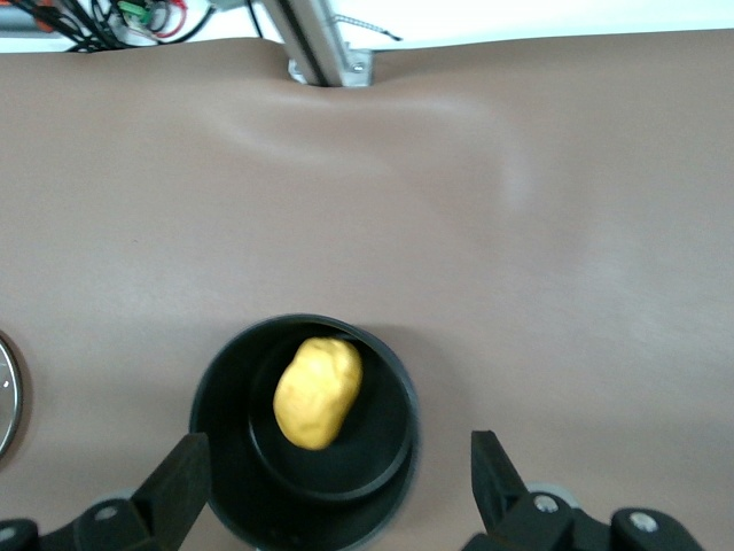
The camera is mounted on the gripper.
Estimate the physical length of the potato from the picture. I need it in centimetres.
Answer:
9.0 centimetres.
Check whether the width of the potato is under 7 centimetres.
Answer:
Yes.
At what distance from the camera does the pot appear (centimetres)?
Answer:
34.8 centimetres.
